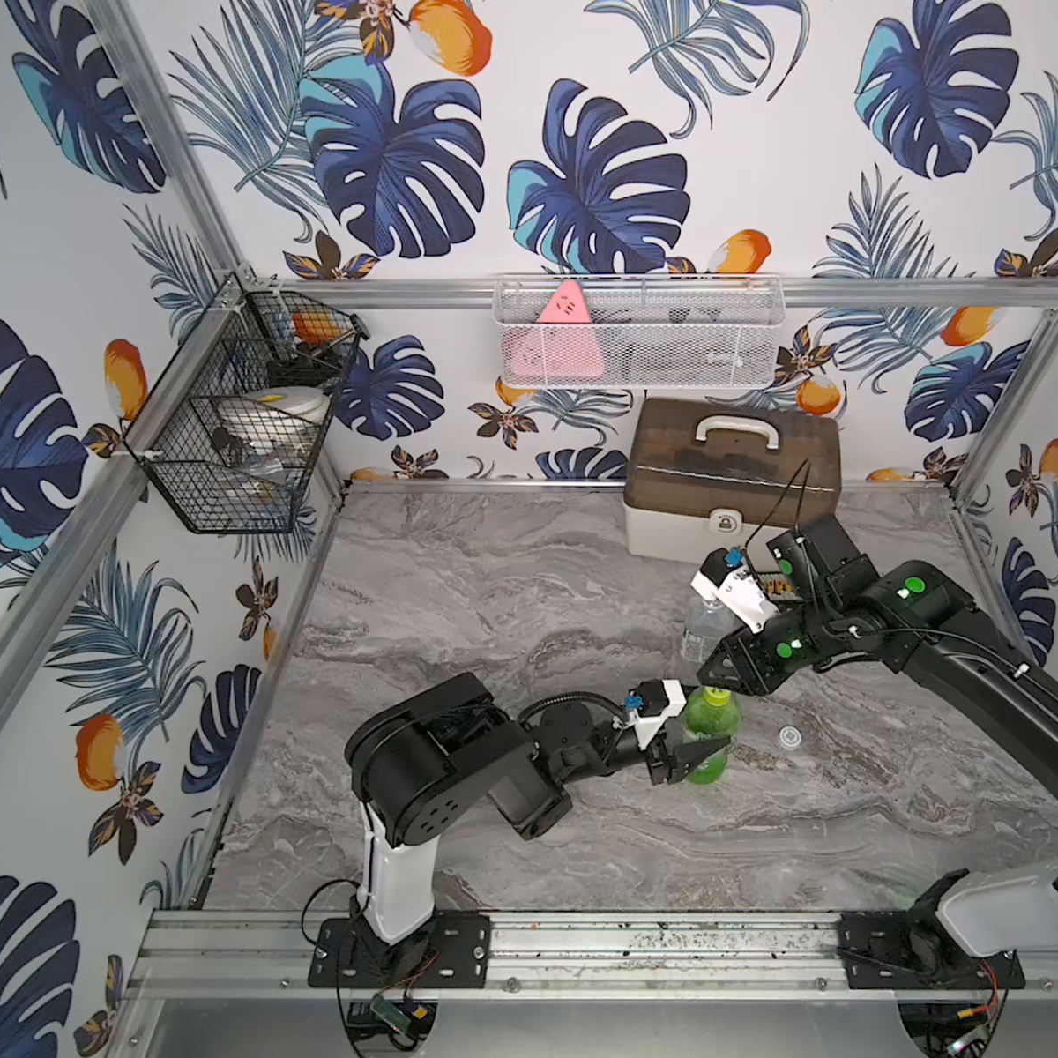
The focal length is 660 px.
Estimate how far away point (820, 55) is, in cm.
74.7
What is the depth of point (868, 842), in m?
0.844
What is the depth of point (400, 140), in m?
0.809
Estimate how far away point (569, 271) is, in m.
0.950
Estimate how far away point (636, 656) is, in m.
1.018
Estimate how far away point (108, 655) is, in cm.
71.3
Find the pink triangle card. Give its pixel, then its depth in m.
(562, 344), 0.914 m
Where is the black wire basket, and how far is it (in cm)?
(231, 436), 84.1 cm
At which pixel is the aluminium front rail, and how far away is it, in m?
(667, 952), 0.772 m
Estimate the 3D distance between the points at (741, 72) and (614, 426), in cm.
55.6
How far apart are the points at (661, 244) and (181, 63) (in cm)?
59.9
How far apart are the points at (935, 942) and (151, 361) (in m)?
1.068
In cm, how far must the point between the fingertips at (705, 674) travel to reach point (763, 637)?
11.1
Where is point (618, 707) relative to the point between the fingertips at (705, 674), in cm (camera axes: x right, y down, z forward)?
-9.8, 2.6, -4.5
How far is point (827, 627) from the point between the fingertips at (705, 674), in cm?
20.8
